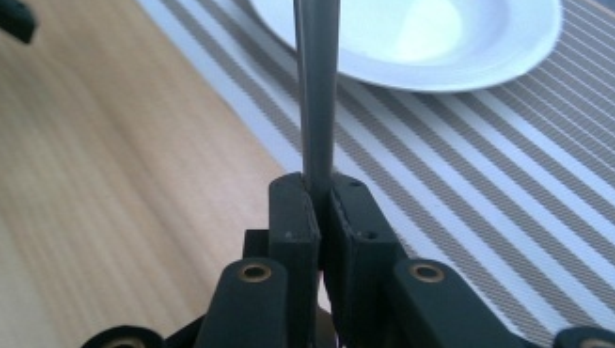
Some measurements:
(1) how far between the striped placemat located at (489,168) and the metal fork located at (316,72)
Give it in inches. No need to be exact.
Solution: 8 inches
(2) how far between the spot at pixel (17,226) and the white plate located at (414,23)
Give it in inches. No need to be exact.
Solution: 11 inches
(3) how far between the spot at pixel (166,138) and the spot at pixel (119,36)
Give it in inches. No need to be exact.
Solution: 4 inches
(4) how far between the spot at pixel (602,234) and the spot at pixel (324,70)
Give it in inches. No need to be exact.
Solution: 9 inches
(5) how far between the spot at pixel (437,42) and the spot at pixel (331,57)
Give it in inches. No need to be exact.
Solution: 10 inches
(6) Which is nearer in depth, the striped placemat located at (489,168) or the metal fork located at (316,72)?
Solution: The metal fork
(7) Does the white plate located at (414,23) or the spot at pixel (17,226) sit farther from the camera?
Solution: The white plate located at (414,23)
